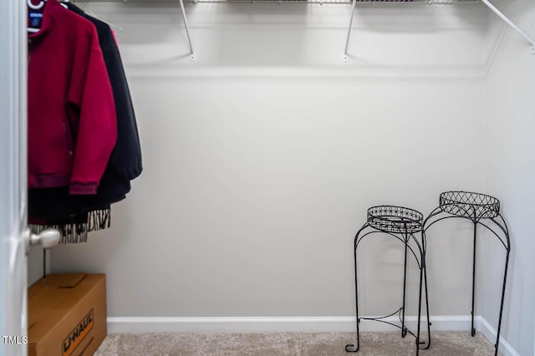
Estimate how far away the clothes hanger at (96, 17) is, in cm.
188.6
